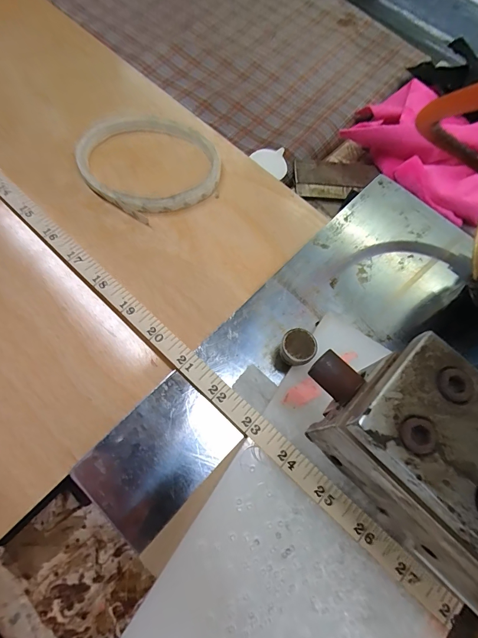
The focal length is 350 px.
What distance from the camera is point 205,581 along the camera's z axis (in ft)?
0.523

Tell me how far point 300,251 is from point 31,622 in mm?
263

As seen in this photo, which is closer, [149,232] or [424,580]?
[424,580]

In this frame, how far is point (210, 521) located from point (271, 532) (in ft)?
0.099

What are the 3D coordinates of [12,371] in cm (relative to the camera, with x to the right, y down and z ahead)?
(-13.0, 3.0, 19.9)

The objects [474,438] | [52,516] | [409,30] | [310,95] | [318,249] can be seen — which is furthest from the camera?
[409,30]

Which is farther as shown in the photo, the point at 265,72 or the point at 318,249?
the point at 265,72

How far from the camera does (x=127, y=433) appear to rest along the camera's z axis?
19.0 centimetres

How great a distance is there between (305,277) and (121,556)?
19.9cm

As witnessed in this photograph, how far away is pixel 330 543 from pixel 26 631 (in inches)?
6.41

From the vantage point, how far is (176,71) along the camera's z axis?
0.354 metres

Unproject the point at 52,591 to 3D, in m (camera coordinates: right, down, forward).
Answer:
(-0.100, 0.145, 0.186)

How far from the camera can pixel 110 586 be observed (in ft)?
0.620

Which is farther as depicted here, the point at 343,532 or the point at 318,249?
the point at 318,249

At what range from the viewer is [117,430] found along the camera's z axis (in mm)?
190

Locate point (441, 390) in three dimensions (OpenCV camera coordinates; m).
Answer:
(0.059, 0.021, 0.101)

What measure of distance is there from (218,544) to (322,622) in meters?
0.057

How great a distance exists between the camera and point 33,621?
181 millimetres

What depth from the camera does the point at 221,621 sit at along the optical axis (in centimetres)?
15.5

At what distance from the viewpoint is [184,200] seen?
0.256 metres

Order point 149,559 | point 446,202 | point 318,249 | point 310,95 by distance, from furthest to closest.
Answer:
point 310,95
point 446,202
point 318,249
point 149,559

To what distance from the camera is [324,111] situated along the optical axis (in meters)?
0.346

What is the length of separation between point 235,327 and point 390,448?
136 millimetres
